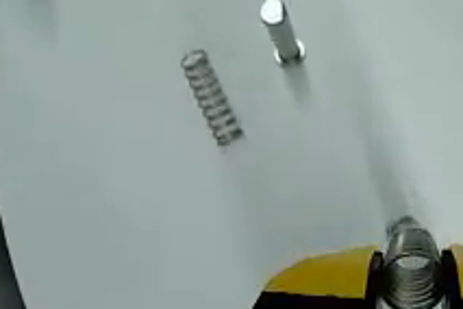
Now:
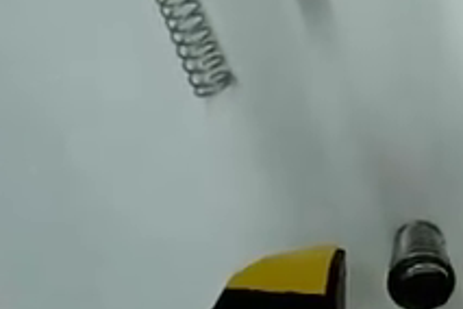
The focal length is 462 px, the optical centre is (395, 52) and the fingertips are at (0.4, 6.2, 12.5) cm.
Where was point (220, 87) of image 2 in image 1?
[232, 139]
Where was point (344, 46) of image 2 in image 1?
[322, 115]
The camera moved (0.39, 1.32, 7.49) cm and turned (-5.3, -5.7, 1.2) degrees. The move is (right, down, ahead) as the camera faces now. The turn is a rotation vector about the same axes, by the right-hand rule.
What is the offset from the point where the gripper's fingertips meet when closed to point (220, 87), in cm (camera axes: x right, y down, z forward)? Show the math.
Same point in image 1: (232, 139)
Lens distortion: noticeable, but triangulation still works here
Without the rotation = (232, 139) rotated by (5.3, 5.7, -1.2) degrees = (285, 96)
Disparity in x = 285 − 220 = 65 px
Pixels from centre = 285 − 395 = -110 px
Depth = (focal length × move right − pixels from centre × move ahead) / disparity = (462 × 0.39 − (-110) × 7.49) / 65 = (180.18 − (-823.9)) / 65 = 1004.08 / 65 = 15.4 cm
Right of the camera ≈ -6.1 cm
Down from the camera ≈ 1.3 cm
Offset = (right, down, depth) − fingertips = (-6.1, 1.3, 15.4) − (0.4, 6.2, 12.5) = (-6.5, -4.9, 2.9) cm
Between the fingers? no
